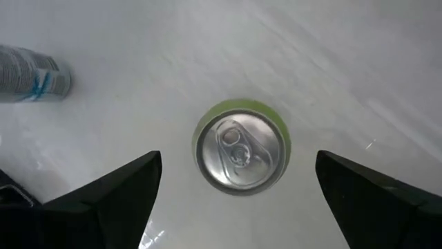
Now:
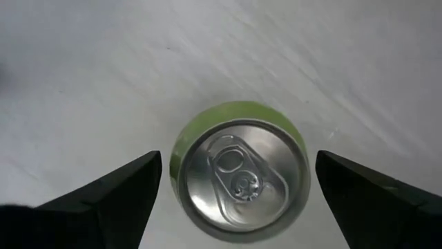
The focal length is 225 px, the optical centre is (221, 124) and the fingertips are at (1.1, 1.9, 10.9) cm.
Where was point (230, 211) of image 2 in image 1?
[231, 174]
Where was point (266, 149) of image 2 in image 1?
[257, 131]
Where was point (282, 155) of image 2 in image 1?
[268, 137]
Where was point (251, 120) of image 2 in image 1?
[247, 110]
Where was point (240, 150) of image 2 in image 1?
[237, 130]
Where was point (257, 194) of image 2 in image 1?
[249, 161]
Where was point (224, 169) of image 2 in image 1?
[226, 143]
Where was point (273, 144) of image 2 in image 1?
[262, 129]
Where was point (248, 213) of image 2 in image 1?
[244, 175]
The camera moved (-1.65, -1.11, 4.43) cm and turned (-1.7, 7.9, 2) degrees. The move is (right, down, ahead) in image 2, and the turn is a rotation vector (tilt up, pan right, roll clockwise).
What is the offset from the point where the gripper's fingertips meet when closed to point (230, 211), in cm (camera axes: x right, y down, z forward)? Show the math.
Match in image 1: (231, 174)
Lens distortion: small
Without the rotation = (231, 174) rotated by (1.7, -7.9, -2) degrees = (202, 167)
Parallax in y = 167 - 211 = -44 px
Pixels from centre = 167 - 124 = 43 px
Depth = (focal length · move down - pixels from centre · move ahead) / parallax = (225 · (-1.11) - 43 · 4.43) / (-44) = (-249.75 - 190.49) / (-44) = -440.24 / (-44) = 10.0 cm
Right of the camera = (x - centre x) · depth / focal length = (230 - 221) · 10.0 / 225 = 0.4 cm
Down from the camera = (y - centre y) · depth / focal length = (211 - 124) · 10.0 / 225 = 3.9 cm
From the fingertips = (right, down, depth) - fingertips = (0.4, 3.9, 10.0) - (1.1, 1.9, 10.9) = (-0.7, 2.0, -0.9) cm
Between the fingers? maybe
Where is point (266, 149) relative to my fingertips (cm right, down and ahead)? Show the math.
Match in image 1: (257, 131)
Lens distortion: small
Without the rotation = (257, 131) rotated by (1.7, -7.9, -2) degrees = (226, 124)
Parallax in x = 226 - 266 = -40 px
Pixels from centre = 226 - 221 = 5 px
Depth = (focal length · move right - pixels from centre · move ahead) / parallax = (225 · (-1.65) - 5 · 4.43) / (-40) = (-371.25 - 22.15) / (-40) = -393.4 / (-40) = 9.8 cm
Right of the camera = (x - centre x) · depth / focal length = (266 - 221) · 9.8 / 225 = 2.0 cm
Down from the camera = (y - centre y) · depth / focal length = (149 - 124) · 9.8 / 225 = 1.1 cm
From the fingertips = (right, down, depth) - fingertips = (2.0, 1.1, 9.8) - (1.1, 1.9, 10.9) = (0.9, -0.8, -1.1) cm
Between the fingers? maybe
